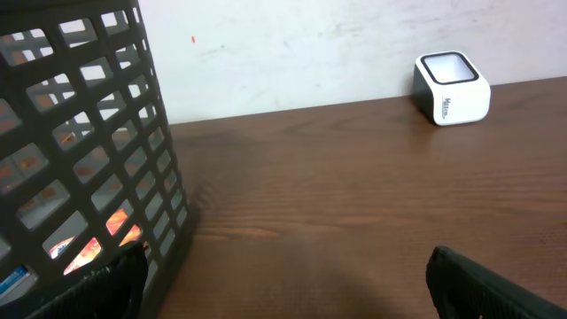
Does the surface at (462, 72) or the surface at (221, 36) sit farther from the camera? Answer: the surface at (221, 36)
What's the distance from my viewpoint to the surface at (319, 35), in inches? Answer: roughly 20.9 in
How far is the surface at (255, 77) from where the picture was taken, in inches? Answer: roughly 22.6 in
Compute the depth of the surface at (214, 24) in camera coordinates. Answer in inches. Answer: roughly 20.7 in
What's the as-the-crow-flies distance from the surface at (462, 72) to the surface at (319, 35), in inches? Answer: roughly 9.8 in
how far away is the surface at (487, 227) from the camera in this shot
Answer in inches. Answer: roughly 11.4 in
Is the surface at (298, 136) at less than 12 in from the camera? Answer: no
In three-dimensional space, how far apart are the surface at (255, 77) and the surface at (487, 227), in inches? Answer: roughly 17.9 in
